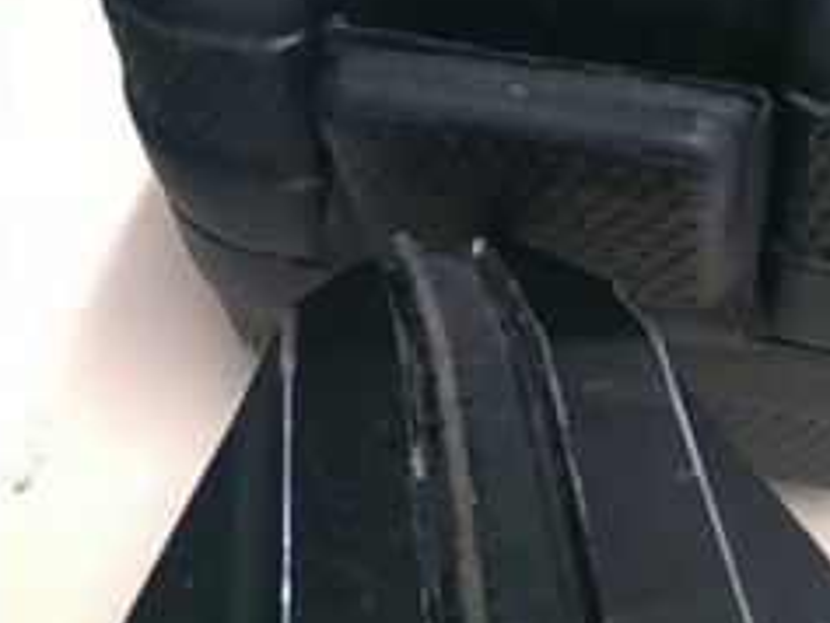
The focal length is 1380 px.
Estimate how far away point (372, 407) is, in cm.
6.9
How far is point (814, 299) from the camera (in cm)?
9.9
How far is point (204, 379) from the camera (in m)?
0.145
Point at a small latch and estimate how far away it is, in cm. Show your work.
Position in the image: (544, 159)
Edges: (328, 146), (761, 213)
Span in pixels = √((761 - 328)² + (213 - 146)²) = 438 px
Real span ≈ 3.1 cm
Depth = focal length × real span / span in pixels = 1380 × 3.1 / 438 = 9.8 cm
